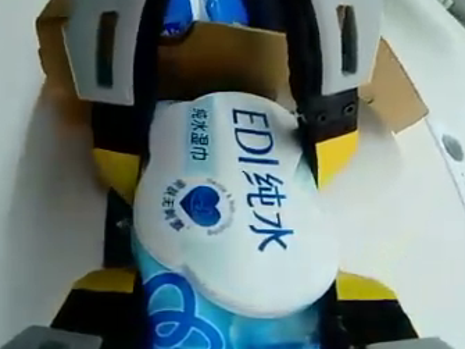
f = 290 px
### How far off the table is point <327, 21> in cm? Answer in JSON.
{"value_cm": 13.6}

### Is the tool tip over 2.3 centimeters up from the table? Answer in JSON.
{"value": true}

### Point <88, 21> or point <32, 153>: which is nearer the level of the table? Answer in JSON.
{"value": "point <32, 153>"}

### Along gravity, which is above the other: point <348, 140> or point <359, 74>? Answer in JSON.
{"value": "point <359, 74>"}

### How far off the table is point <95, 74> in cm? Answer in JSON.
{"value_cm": 10.3}

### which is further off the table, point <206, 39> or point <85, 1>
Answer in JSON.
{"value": "point <85, 1>"}

